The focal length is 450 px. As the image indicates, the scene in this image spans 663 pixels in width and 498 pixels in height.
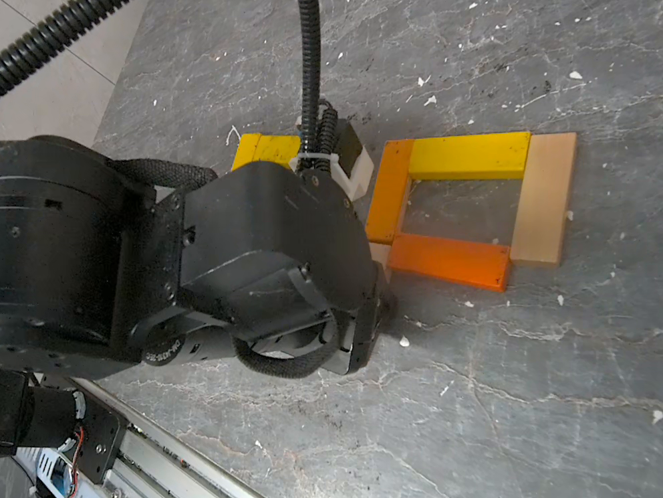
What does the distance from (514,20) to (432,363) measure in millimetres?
278

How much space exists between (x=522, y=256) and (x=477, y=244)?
0.032 metres

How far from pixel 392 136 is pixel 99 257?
308mm

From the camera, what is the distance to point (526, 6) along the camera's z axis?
393 millimetres

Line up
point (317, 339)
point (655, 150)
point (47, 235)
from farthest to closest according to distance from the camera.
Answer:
point (655, 150), point (317, 339), point (47, 235)

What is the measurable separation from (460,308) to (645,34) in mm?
222

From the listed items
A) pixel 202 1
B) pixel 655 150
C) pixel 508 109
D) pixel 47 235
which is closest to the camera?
pixel 47 235

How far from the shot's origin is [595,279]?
298 millimetres

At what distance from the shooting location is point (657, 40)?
32.9 cm

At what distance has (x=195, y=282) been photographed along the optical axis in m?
0.162

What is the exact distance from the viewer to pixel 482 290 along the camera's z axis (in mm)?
333

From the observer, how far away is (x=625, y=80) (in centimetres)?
33.1

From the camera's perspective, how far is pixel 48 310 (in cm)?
14.7

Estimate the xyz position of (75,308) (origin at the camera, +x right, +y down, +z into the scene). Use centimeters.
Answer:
(-9.1, 2.0, 15.5)

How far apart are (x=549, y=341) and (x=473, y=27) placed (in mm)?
267

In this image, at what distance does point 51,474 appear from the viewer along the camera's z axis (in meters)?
0.515

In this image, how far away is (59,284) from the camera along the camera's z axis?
15.3 centimetres

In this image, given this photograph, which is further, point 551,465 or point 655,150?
point 655,150

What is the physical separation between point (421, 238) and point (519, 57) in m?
0.162

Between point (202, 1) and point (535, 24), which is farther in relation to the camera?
point (202, 1)

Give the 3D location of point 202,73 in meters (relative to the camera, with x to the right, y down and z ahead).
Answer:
(-0.183, -0.226, 0.632)

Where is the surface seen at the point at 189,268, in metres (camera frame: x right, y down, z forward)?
(-0.053, 0.007, 0.164)

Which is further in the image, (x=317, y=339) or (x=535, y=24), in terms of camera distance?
(x=535, y=24)
